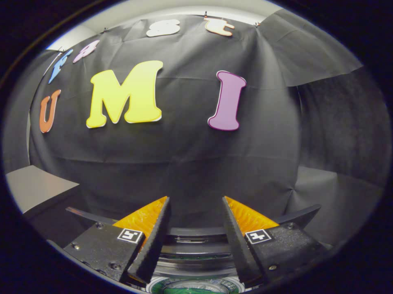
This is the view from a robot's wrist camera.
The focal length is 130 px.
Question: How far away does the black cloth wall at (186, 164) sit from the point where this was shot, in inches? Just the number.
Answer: 20.2

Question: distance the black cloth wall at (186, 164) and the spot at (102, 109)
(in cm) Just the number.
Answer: 45.6

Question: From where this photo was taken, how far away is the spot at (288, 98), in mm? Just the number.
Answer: 454

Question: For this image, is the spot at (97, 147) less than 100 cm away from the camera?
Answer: yes

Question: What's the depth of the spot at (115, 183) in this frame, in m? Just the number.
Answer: 0.485

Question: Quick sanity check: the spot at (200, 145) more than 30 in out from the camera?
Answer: no

